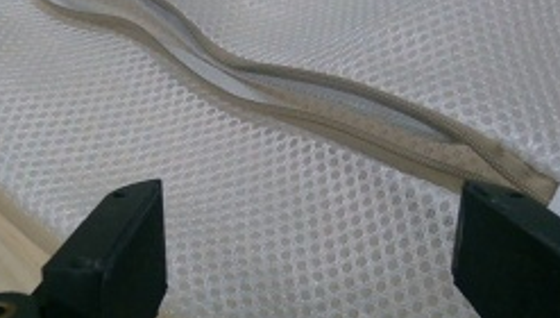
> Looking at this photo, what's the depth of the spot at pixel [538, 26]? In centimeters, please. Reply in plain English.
Roughly 15.5 cm.
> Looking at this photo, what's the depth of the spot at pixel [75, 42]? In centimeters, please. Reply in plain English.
Roughly 19.4 cm.
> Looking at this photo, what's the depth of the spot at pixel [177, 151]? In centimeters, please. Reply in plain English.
Roughly 16.1 cm.
